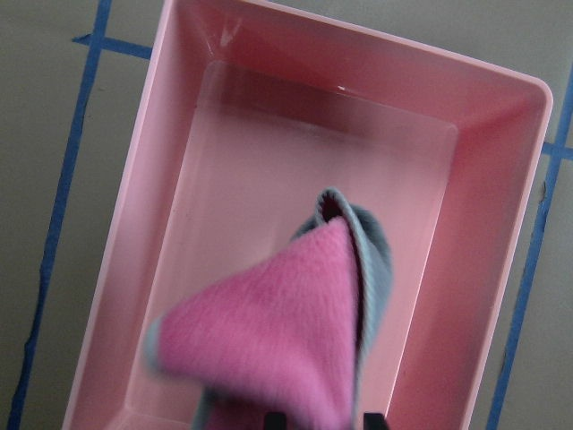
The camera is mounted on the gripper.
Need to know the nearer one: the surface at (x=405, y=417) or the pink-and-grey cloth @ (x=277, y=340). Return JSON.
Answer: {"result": "pink-and-grey cloth @ (x=277, y=340)"}
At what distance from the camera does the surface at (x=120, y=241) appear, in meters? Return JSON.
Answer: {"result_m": 0.253}
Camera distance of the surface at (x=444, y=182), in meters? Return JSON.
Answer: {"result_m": 0.354}
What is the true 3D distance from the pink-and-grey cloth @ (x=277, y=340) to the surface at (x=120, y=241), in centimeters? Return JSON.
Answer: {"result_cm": 12.9}
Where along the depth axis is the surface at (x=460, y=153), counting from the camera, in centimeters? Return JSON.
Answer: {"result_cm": 34.3}
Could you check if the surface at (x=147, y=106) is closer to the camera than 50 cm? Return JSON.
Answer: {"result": true}
